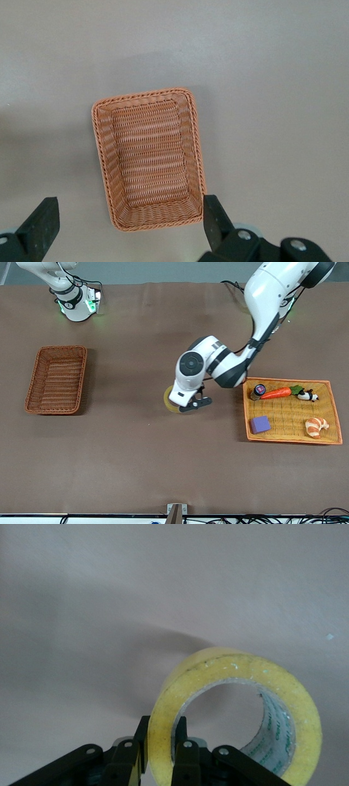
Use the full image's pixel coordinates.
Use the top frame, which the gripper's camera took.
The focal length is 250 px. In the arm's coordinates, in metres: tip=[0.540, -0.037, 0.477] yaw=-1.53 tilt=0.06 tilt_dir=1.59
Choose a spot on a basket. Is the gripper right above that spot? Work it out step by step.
Basket: at (146, 96)
Where the gripper would land: (153, 113)
Gap right in the picture ≈ -0.014 m
Gap up in the picture ≈ 0.047 m
Picture right, in the arm's axes = (cos(yaw), sin(yaw)) = (cos(-1.53), sin(-1.53)) = (0.041, -0.999)
Picture up, in the arm's axes = (-sin(yaw), cos(yaw)) = (0.999, 0.041)
Move = gap right × picture right + gap up × picture up = -0.014 × (0.041, -0.999) + 0.047 × (0.999, 0.041) = (0.046, 0.016) m
Goal = tip + move = (0.540, -0.037) + (0.046, 0.016) = (0.586, -0.021) m
Distance to move = √(0.046² + 0.016²) = 0.049 m
Lined up (within 0.02 m)? 0.049 ≥ 0.02, so no
